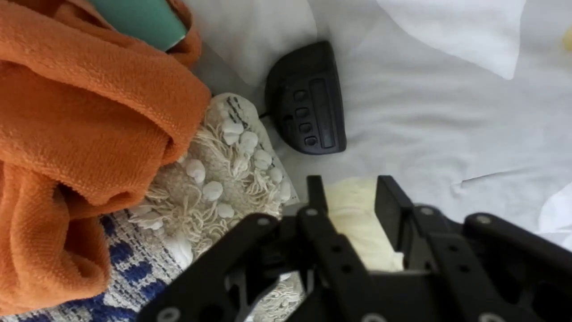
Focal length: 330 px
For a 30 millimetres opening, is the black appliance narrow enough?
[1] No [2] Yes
[1] No
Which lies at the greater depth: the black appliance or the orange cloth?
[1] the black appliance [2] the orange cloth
[1] the black appliance
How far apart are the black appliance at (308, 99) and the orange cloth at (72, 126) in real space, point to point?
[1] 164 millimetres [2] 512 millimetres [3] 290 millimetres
[1] 164 millimetres
